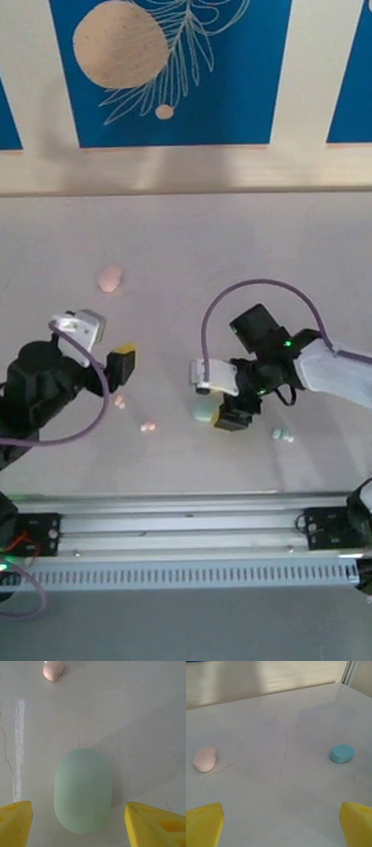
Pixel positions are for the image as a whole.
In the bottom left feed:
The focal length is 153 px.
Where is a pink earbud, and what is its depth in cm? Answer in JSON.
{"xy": [53, 670], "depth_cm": 13.5}
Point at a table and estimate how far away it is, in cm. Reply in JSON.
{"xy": [139, 712], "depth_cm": 13.5}
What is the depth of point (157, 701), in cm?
13.6
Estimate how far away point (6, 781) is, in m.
0.133
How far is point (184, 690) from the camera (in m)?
0.136
